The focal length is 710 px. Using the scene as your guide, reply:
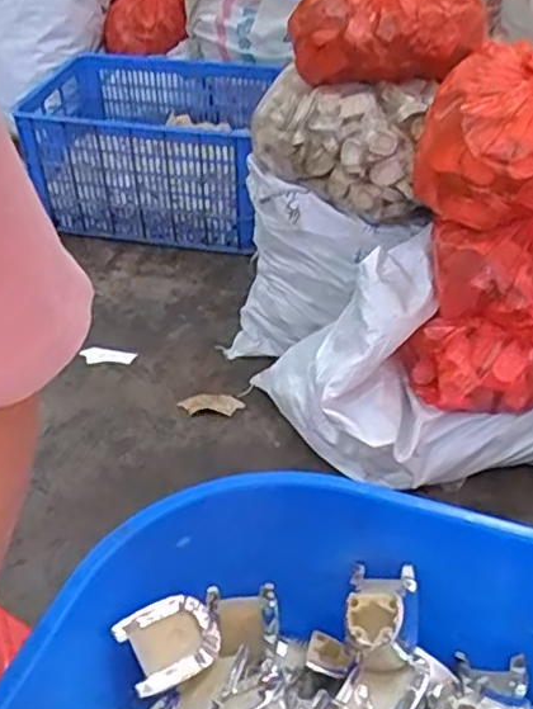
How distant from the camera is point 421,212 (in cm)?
121.1

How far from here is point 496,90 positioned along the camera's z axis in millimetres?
1004

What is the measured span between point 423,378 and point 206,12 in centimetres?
136.9

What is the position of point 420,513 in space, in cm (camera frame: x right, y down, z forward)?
(8.4, 8.7, 38.8)

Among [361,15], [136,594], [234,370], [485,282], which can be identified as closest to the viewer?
[136,594]

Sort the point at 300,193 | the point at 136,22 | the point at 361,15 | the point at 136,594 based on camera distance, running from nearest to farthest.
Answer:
1. the point at 136,594
2. the point at 361,15
3. the point at 300,193
4. the point at 136,22

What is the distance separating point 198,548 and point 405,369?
81.9cm

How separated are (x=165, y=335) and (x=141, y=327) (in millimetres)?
58

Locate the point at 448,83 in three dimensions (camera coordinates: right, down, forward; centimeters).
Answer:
(26.8, -40.0, 108.2)

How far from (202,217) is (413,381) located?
0.758 meters

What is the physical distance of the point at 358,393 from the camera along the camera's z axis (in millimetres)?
1118

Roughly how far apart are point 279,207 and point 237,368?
32.0cm

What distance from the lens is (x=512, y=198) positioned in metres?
1.007

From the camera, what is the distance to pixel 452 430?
1130mm

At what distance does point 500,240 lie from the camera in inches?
41.53

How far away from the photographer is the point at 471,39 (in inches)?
44.62

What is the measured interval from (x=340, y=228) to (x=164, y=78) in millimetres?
982

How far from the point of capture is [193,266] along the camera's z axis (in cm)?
169.8

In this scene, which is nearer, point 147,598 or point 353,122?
point 147,598

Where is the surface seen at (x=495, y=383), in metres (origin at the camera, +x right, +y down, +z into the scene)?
(0.344, 0.045, 1.081)

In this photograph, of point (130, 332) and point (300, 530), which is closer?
point (300, 530)

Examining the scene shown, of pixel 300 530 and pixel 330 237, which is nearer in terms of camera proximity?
pixel 300 530

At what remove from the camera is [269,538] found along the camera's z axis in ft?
1.319
